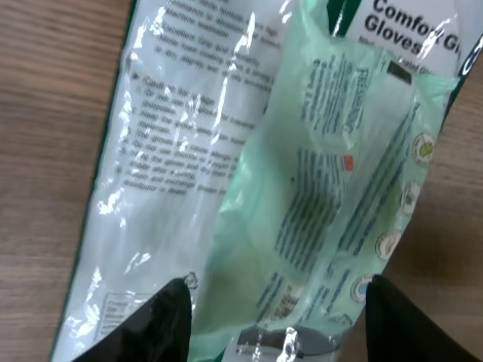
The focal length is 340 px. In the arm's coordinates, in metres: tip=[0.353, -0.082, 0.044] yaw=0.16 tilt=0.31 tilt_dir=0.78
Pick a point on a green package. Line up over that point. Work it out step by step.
Green package: at (316, 211)
Where the gripper would land: (264, 267)
Offset right in the picture ≈ 0.017 m
Offset up in the picture ≈ 0.019 m
Picture right, in the arm's axes = (cos(yaw), sin(yaw)) = (cos(0.16), sin(0.16)) = (0.987, 0.159)
Picture up, in the arm's axes = (-sin(yaw), cos(yaw)) = (-0.159, 0.987)
Move = offset right · picture right + offset up · picture up = 0.017 · (0.987, 0.159) + 0.019 · (-0.159, 0.987) = (0.014, 0.021) m
Target = tip + move = (0.353, -0.082) + (0.014, 0.021) = (0.367, -0.061) m
Length of the move = √(0.014² + 0.021²) = 0.025 m
Lined up before the move (within 0.02 m)? 0.025 ≥ 0.02, so no
